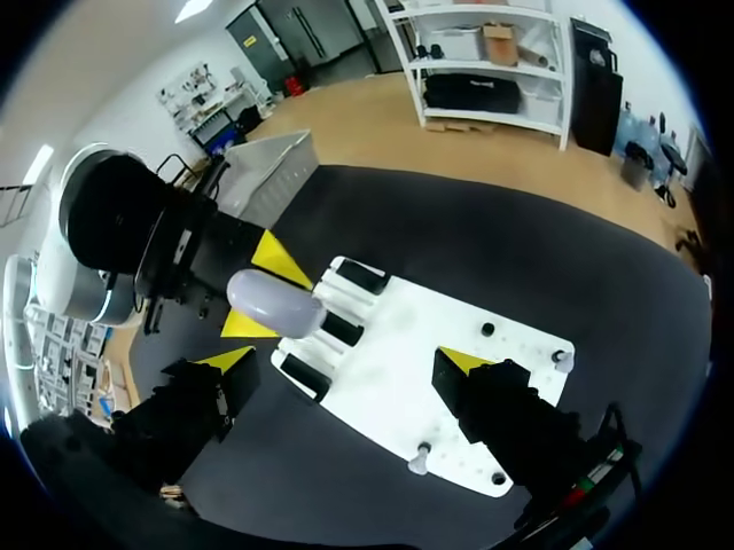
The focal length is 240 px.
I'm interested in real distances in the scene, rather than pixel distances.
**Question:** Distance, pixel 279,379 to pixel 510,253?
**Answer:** 30.4 cm.

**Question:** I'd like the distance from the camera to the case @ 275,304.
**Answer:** 10.9 cm.

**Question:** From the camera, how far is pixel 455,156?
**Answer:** 138.1 cm.

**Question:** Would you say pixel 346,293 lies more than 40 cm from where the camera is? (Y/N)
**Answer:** N.

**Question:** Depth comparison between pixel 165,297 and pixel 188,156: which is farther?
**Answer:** Pixel 188,156.

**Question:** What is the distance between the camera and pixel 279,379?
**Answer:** 25.7 cm.

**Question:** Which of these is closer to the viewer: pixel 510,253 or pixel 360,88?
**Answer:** Pixel 510,253.

